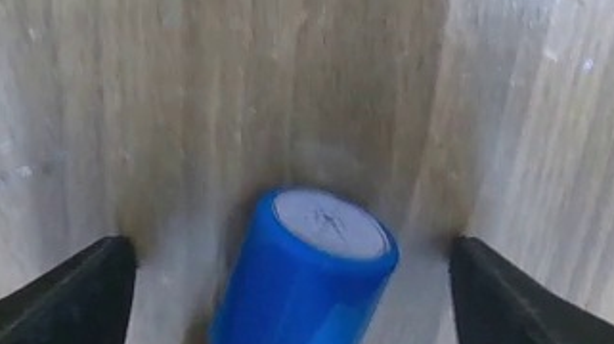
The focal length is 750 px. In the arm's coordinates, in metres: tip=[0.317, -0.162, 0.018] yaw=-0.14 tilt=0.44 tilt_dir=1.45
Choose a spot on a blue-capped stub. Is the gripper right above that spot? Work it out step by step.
Blue-capped stub: at (314, 264)
Spot straight below the gripper: (290, 254)
Gap right in the picture ≈ 0.005 m
Gap up in the picture ≈ 0.013 m
Picture right, in the arm's axes = (cos(yaw), sin(yaw)) = (cos(-0.14), sin(-0.14)) = (0.990, -0.140)
Picture up, in the arm's axes = (-sin(yaw), cos(yaw)) = (0.140, 0.990)
Move = gap right · picture right + gap up · picture up = 0.005 · (0.990, -0.140) + 0.013 · (0.140, 0.990) = (0.007, 0.012) m
Target = tip + move = (0.317, -0.162) + (0.007, 0.012) = (0.324, -0.150) m
Length of the move = √(0.007² + 0.012²) = 0.014 m
Lined up (within 0.02 m)? 0.014 < 0.02, so yes
